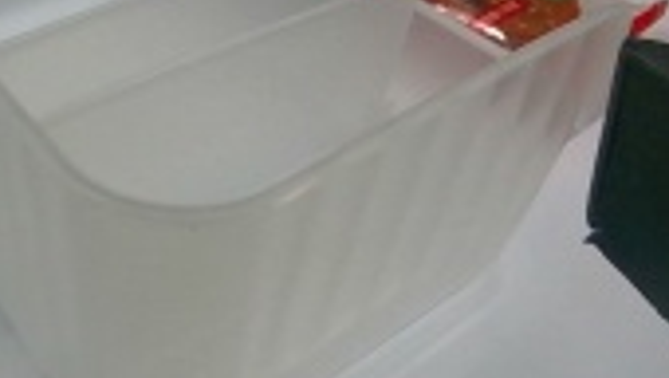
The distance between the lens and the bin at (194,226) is 11.7cm.
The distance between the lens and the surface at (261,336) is 15.7cm.
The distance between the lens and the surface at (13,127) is 12.6cm.
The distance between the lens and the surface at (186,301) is 13.1cm.
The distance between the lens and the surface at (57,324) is 15.9cm.
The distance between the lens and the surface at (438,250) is 19.8cm.
